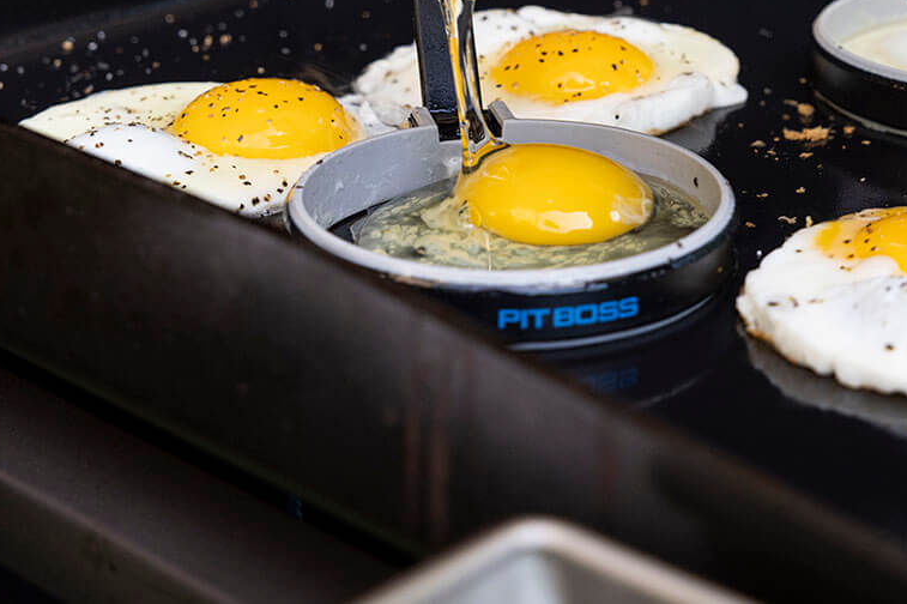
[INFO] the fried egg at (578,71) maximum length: 9.0 centimeters
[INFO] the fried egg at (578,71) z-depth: 56.3 centimeters
